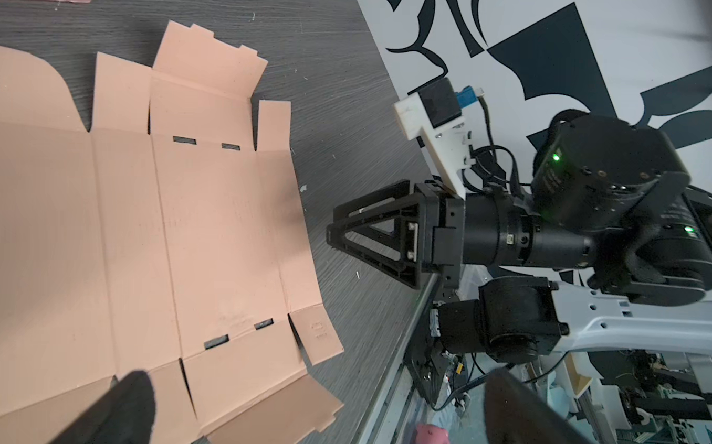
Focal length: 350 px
Which is farther out, point column 659, row 430 or point column 353, row 431?
point column 659, row 430
How far off is point column 260, row 302 from whoever took this picture?
11.3 in
What's the distance to point column 652, row 198 from the camera position?
9.5 in
Which is nearer in depth, point column 369, row 214 or point column 159, row 237?
point column 159, row 237
depth of point column 84, row 106
8.0 in
